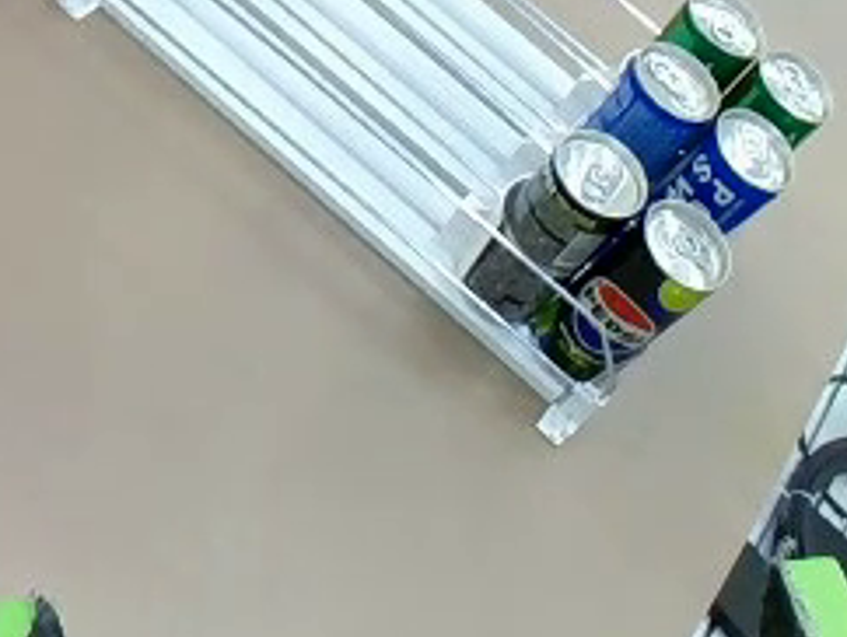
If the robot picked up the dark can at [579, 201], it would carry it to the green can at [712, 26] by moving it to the right in the frame.
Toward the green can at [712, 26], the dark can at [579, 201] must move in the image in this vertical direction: up.
